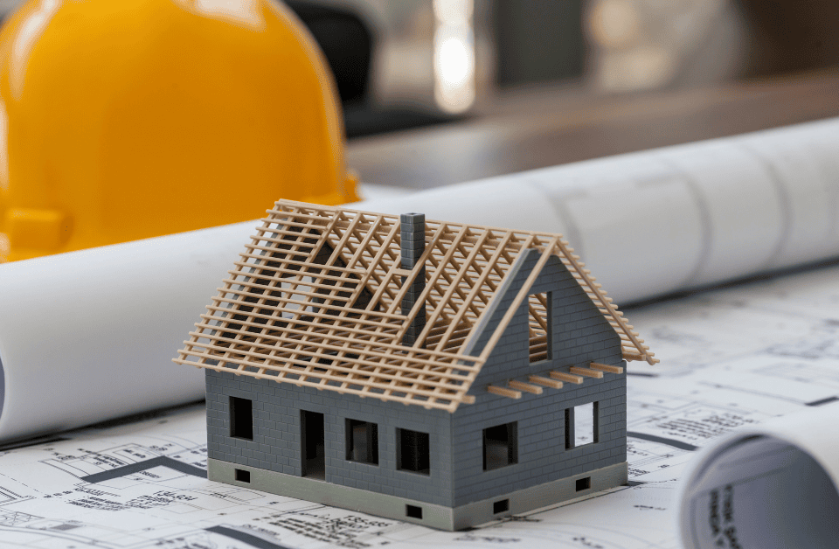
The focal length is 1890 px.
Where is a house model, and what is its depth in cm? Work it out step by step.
Position in the image: (412, 369)
Edges: (185, 344), (626, 390)
Apparent size = sqrt((626 - 185)^2 + (390 - 344)^2) = 443 px
Actual size: about 15.0 cm
Distance from the camera = focal length * actual size / apparent size = 1890 * 15.0 / 443 = 64.0 cm
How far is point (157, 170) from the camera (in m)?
0.864
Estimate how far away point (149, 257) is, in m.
0.791
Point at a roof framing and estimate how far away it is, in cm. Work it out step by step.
Position in the image: (356, 305)
Edges: (202, 316), (604, 295)
Apparent size = sqrt((604 - 202)^2 + (316 - 295)^2) = 403 px
Actual size: about 13.9 cm
Distance from the camera = focal length * actual size / apparent size = 1890 * 13.9 / 403 = 65.2 cm
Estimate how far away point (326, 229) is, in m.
0.669
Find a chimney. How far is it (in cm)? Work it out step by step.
Position in the image: (408, 264)
Edges: (412, 344), (413, 213)
Apparent size = sqrt((413 - 412)^2 + (344 - 213)^2) = 131 px
Actual size: about 4.5 cm
Distance from the camera = focal length * actual size / apparent size = 1890 * 4.5 / 131 = 64.9 cm
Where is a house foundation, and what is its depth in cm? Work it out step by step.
Position in the image: (420, 507)
Edges: (211, 479), (623, 482)
Apparent size = sqrt((623 - 211)^2 + (482 - 479)^2) = 412 px
Actual size: about 13.9 cm
Distance from the camera = focal length * actual size / apparent size = 1890 * 13.9 / 412 = 63.8 cm
